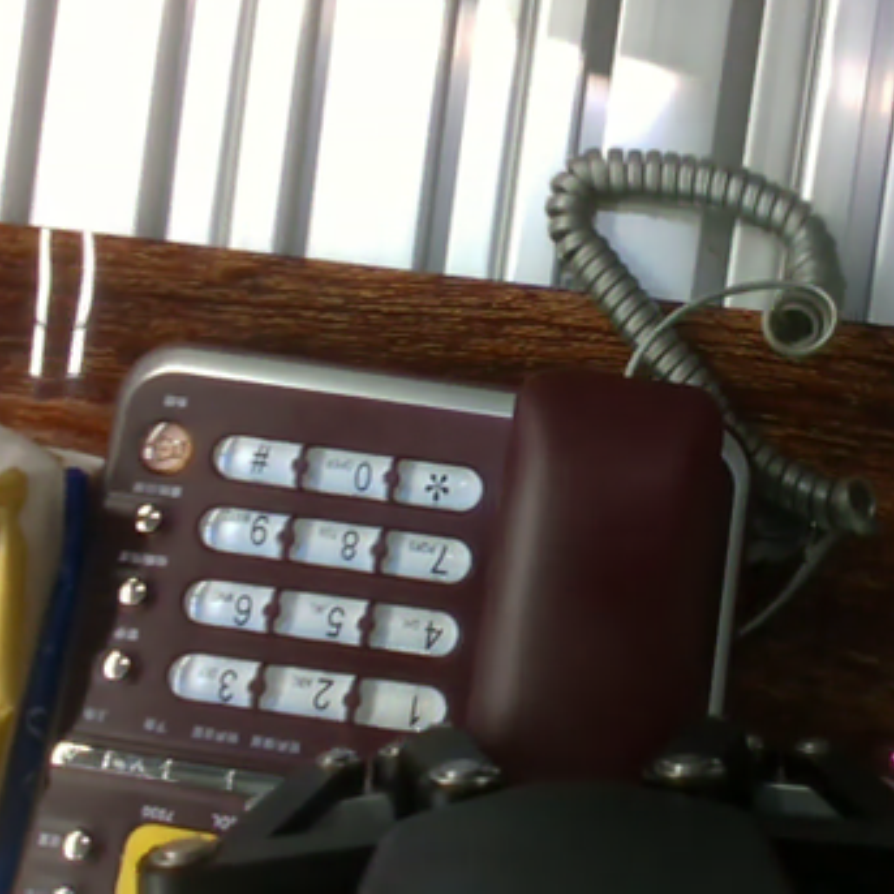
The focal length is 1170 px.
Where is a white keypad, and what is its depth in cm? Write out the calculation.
Position in the image: (316, 616)
Edge pixels: (280, 612), (357, 623)
Apparent size = sqrt((357 - 280)^2 + (623 - 612)^2) = 78 px
Actual size ≈ 2.0 cm
Depth = focal length * actual size / apparent size = 1170 * 2.0 / 78 = 30.0 cm
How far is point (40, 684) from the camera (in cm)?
29.0
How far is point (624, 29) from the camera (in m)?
0.329
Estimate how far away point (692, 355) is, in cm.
31.7
